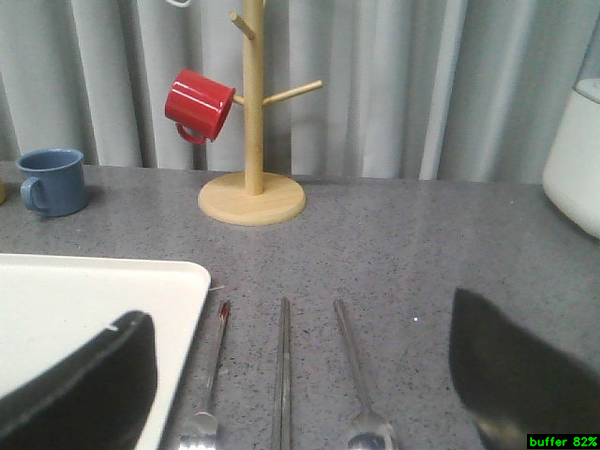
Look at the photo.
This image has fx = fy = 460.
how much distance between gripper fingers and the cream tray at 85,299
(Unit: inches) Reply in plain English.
approx 15.3 in
